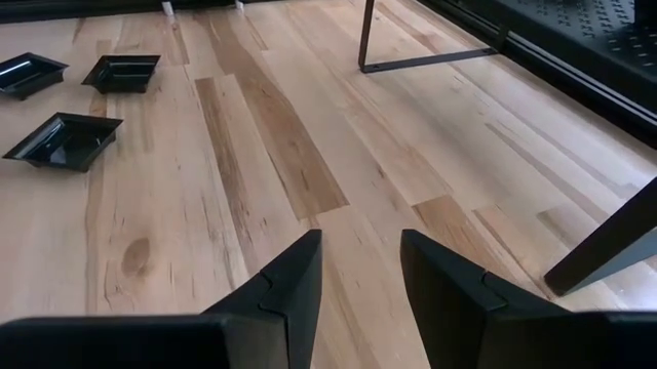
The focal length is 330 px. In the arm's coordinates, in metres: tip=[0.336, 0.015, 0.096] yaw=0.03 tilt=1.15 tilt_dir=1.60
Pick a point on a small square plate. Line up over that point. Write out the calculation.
Small square plate: at (121, 73)
Where the gripper would land: (358, 357)
Error right in the picture ≈ -0.248 m
Error up in the picture ≈ 0.281 m
Picture right, in the arm's axes = (cos(yaw), sin(yaw)) = (cos(0.03), sin(0.03)) = (1.000, 0.030)
Picture up, in the arm's axes = (-sin(yaw), cos(yaw)) = (-0.030, 1.000)
Move = error right × picture right + error up × picture up = -0.248 × (1.000, 0.030) + 0.281 × (-0.030, 1.000) = (-0.256, 0.274) m
Target = tip + move = (0.336, 0.015) + (-0.256, 0.274) = (0.080, 0.289) m
Distance to move = √((-0.256)² + 0.274²) = 0.375 m
Lined up before the move (within 0.02 m)? 0.375 ≥ 0.02, so no
